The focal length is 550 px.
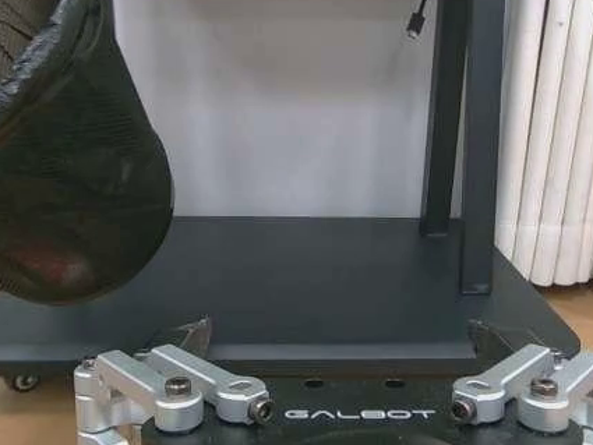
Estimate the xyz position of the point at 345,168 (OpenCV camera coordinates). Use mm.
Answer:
(88, -98, 975)

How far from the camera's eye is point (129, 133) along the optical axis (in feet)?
1.217

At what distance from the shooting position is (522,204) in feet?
2.713

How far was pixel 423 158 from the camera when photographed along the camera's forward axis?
0.966 m

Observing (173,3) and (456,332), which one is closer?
(456,332)

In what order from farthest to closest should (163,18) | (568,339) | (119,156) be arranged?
(163,18)
(568,339)
(119,156)

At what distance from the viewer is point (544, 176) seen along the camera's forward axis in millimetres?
810

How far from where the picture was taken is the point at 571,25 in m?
0.741

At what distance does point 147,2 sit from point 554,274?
792 mm

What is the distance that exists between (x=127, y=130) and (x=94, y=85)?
6.1 centimetres

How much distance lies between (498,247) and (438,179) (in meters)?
0.144

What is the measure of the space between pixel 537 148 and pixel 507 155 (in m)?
0.045

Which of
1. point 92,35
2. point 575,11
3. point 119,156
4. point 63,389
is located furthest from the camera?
point 575,11

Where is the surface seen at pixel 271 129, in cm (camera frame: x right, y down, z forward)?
(-4.3, -16.5, 95.5)

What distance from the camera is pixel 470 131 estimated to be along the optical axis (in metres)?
0.661

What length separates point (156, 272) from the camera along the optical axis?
2.463ft

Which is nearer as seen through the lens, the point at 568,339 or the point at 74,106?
the point at 74,106

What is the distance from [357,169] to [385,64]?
18.8 cm

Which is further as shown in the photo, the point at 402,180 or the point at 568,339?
the point at 402,180

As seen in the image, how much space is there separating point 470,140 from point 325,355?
1.029 ft

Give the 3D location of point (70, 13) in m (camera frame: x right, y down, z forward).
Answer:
(-0.104, -0.097, 0.251)

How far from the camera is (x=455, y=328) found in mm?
623

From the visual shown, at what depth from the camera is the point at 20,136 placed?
0.902 ft
